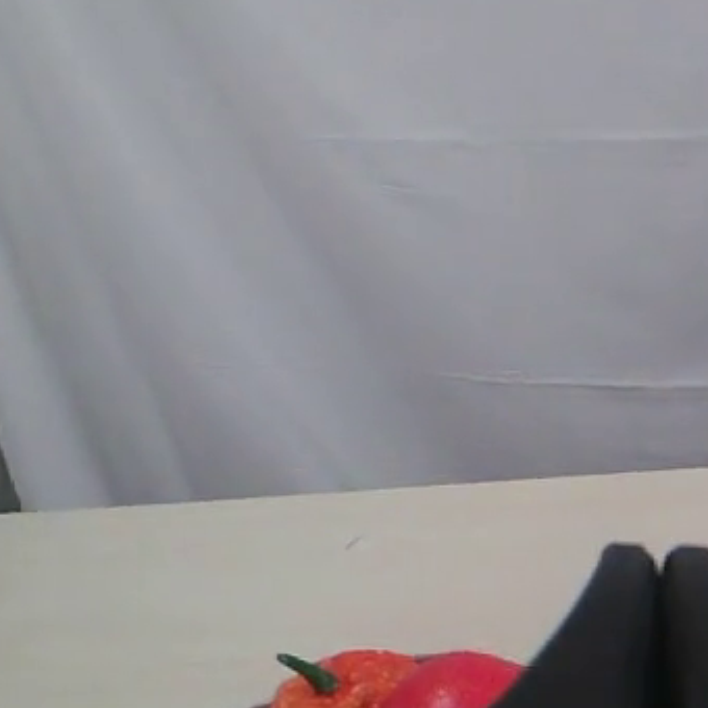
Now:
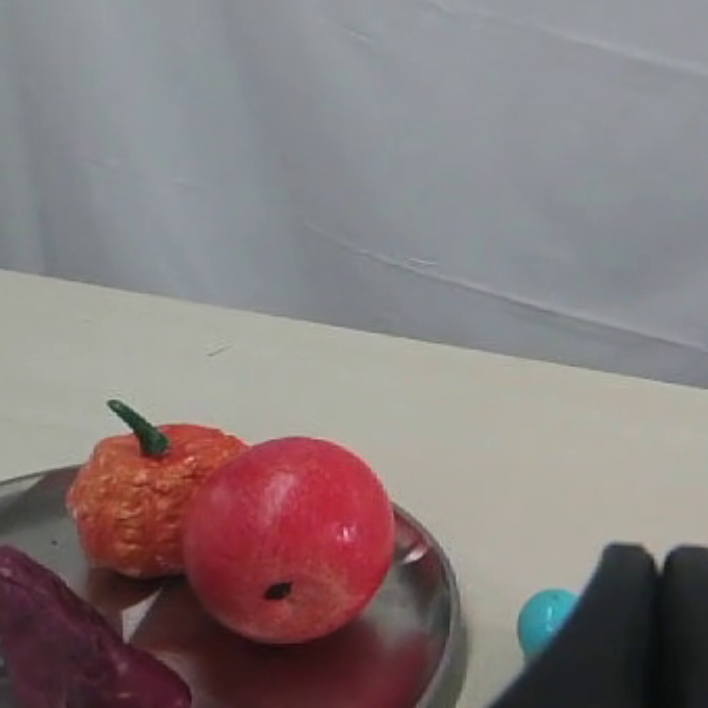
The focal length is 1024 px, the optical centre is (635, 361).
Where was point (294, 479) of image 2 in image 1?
[450, 703]
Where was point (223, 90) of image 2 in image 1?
[293, 268]
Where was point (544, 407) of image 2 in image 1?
[651, 524]
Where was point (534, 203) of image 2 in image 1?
[595, 295]
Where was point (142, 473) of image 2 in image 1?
out of view
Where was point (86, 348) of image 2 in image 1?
[240, 570]
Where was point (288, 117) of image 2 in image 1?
[355, 277]
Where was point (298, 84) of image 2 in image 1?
[356, 245]
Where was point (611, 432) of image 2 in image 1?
out of view
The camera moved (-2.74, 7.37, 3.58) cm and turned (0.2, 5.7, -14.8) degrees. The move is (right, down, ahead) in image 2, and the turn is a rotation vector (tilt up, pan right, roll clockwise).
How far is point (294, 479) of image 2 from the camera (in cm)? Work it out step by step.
In image 1: (450, 703)
Lens distortion: small
Corrected for the turn = (450, 703) rotated by (-0.2, -5.7, 14.8) degrees = (258, 643)
Parallax in y = 643 - 479 = 164 px
Pixels from centre = 643 - 361 = 282 px
Depth = (focal length × move down - pixels from centre × move ahead) / parallax = (1024 × 7.37 - 282 × 3.58) / 164 = (7546.88 - 1009.56) / 164 = 6537.32 / 164 = 39.9 cm
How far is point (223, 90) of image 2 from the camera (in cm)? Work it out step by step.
In image 1: (293, 268)
Lens distortion: small
Corrected for the turn = (293, 268) rotated by (-0.2, -5.7, 14.8) degrees = (213, 167)
Parallax in y = 167 - 90 = 77 px
Pixels from centre = 167 - 361 = -194 px
Depth = (focal length × move down - pixels from centre × move ahead) / parallax = (1024 × 7.37 - (-194) × 3.58) / 77 = (7546.88 - (-694.52)) / 77 = 8241.4 / 77 = 107.0 cm
